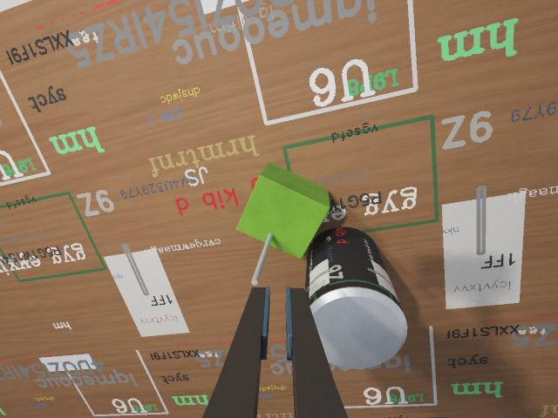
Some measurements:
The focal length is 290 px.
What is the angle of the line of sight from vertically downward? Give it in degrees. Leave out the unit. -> 22
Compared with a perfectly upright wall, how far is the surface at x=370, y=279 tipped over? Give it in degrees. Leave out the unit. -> 0
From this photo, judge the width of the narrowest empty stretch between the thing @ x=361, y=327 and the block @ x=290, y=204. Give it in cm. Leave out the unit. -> 1
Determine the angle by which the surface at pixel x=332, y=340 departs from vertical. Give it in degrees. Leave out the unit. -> 90
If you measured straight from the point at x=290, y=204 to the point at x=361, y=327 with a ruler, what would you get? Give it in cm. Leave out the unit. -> 11
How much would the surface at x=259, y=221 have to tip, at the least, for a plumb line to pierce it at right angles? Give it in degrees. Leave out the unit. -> 0
